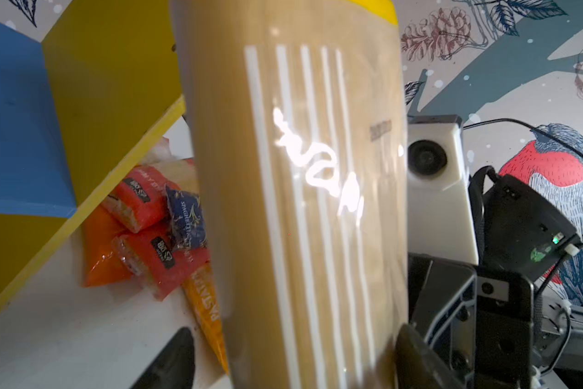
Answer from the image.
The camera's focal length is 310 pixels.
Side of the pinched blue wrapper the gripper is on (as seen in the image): right
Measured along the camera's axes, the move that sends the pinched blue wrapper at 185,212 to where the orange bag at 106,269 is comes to 7.4 centimetres to the left, 5.5 centimetres down and 5.5 centimetres back.
